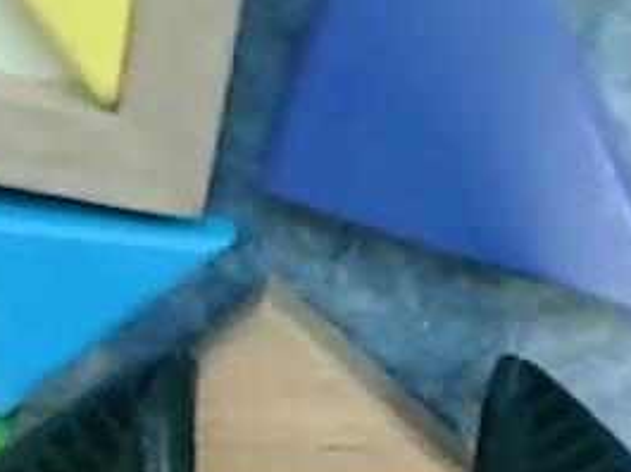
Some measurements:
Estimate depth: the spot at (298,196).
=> 114 millimeters
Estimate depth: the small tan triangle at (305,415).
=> 123 millimeters
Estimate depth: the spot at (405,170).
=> 112 millimeters
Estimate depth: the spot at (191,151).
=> 110 millimeters
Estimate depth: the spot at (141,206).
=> 113 millimeters
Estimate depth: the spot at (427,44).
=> 107 millimeters
